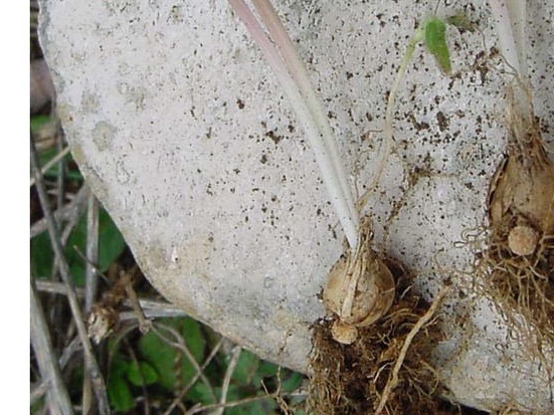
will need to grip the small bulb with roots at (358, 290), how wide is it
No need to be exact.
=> 13 millimeters
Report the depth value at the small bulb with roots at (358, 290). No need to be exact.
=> 278 millimeters
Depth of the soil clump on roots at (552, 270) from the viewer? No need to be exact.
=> 278 millimeters
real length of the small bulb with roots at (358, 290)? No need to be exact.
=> 22 millimeters
